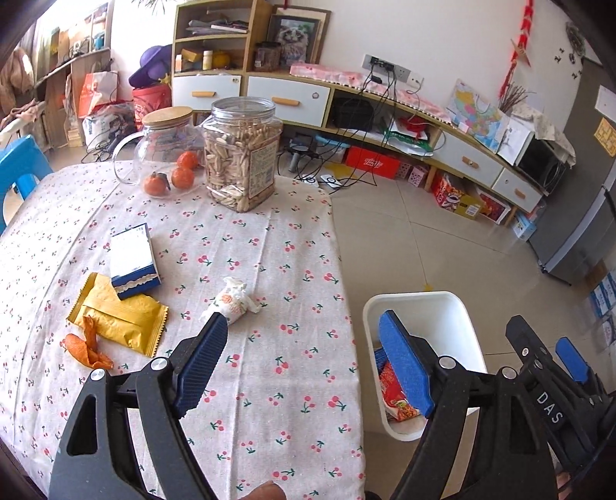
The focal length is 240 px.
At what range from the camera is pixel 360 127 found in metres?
0.98

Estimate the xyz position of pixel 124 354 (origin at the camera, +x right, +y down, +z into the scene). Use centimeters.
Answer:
(-18.3, 10.2, 17.5)

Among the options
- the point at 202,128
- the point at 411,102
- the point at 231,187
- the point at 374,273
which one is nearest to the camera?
the point at 202,128

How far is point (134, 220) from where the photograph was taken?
287 mm

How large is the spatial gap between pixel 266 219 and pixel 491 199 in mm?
1474

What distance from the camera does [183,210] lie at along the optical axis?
31.7 cm

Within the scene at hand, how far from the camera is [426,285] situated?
0.74 metres

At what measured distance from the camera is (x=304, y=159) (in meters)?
1.06

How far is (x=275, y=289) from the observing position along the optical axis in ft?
0.86

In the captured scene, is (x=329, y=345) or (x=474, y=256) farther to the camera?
(x=474, y=256)

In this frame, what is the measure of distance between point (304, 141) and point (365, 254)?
0.62 metres

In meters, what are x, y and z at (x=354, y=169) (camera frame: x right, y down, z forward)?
(0.260, -0.440, 1.148)

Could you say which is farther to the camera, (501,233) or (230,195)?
(501,233)

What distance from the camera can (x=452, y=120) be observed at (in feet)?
3.18

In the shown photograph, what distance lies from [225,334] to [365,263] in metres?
0.69

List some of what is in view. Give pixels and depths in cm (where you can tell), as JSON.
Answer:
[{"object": "blue stool", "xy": [21, 161]}, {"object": "yellow packet", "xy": [119, 319], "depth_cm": 18.7}, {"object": "crumpled tissue wrapper", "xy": [230, 300], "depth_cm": 21.7}, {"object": "blue-and-white box", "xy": [133, 259], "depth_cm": 22.4}, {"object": "bin", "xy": [454, 307], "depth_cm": 37.1}, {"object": "glass jug", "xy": [165, 150]}]

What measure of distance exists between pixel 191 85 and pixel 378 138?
3.055ft

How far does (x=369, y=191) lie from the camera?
3.401 ft
